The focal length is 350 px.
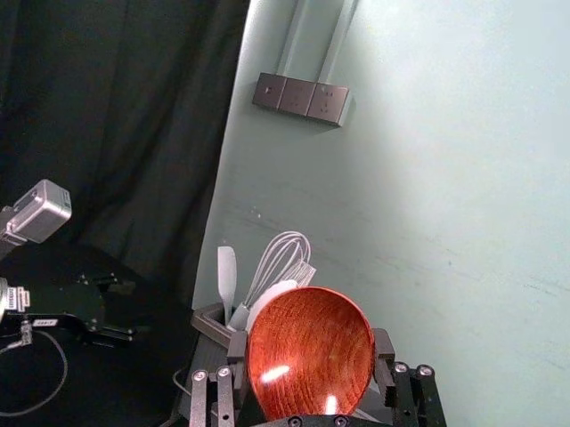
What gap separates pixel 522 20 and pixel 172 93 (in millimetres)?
804

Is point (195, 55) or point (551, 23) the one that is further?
point (195, 55)

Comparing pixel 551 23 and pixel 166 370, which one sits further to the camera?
pixel 551 23

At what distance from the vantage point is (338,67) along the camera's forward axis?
35.06 inches

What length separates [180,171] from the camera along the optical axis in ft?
3.18

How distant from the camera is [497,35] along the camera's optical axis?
2.402ft

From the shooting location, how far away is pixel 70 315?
1.241 feet

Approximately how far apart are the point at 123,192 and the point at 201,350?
66.1 cm

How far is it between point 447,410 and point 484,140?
598mm

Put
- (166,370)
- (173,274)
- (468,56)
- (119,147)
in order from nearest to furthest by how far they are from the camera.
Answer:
(166,370)
(468,56)
(119,147)
(173,274)

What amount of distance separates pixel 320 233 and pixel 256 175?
0.25 m

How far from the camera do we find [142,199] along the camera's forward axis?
946mm

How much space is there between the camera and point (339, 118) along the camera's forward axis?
85.2 cm

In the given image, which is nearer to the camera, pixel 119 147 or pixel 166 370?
pixel 166 370

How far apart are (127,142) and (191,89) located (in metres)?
0.22

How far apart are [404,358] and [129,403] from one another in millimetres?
615

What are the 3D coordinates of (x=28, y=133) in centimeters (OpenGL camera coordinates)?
(-51.4, 16.2, -69.9)

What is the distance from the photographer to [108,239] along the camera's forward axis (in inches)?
36.55

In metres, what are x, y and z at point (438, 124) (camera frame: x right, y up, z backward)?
(0.346, 0.201, -0.783)

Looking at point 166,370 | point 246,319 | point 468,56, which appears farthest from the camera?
point 468,56

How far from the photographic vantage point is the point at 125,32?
760 millimetres

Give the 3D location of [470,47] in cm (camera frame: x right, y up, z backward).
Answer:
(40.5, 36.3, -75.5)

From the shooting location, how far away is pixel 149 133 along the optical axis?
89.1 centimetres
